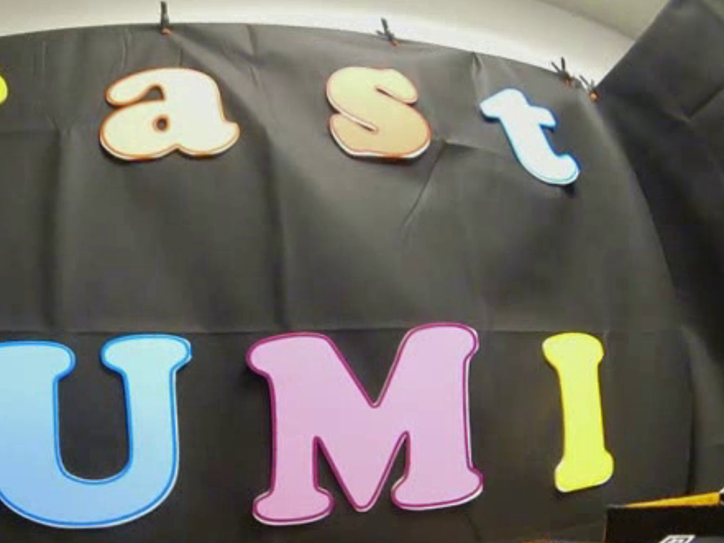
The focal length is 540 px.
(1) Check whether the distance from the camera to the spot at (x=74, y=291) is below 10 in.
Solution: No.
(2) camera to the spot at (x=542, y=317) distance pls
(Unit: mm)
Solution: Around 855 mm.
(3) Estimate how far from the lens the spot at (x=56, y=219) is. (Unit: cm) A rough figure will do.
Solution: Around 72 cm.
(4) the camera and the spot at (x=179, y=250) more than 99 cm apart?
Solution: No.
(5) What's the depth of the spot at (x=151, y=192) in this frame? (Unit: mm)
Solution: Around 771 mm.
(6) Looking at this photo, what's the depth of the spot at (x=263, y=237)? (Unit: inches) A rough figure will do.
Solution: Around 31 in.
